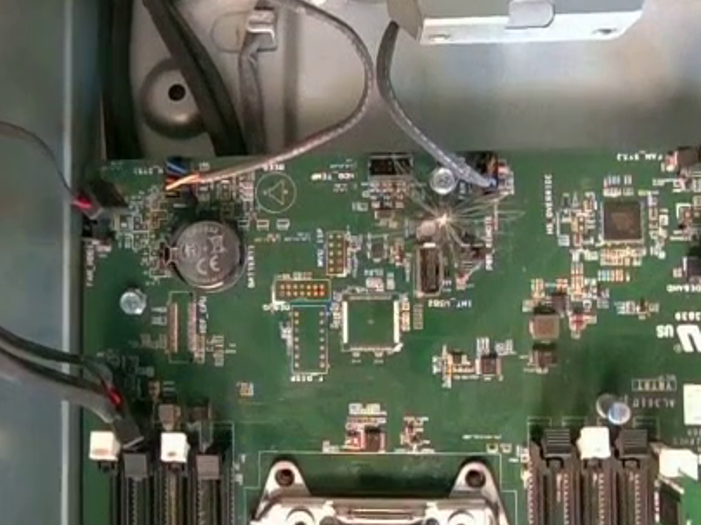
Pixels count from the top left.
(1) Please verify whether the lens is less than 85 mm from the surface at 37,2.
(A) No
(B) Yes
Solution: (A) No
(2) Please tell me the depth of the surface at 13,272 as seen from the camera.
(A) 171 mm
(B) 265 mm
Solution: (A) 171 mm
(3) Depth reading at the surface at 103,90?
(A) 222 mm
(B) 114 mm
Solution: (A) 222 mm
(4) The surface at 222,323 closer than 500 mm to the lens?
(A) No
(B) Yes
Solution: (B) Yes
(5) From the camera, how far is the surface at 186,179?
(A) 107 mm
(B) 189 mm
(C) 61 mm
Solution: (B) 189 mm
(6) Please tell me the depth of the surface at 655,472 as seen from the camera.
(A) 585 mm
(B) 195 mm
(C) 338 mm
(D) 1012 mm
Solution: (B) 195 mm
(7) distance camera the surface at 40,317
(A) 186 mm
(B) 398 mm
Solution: (A) 186 mm
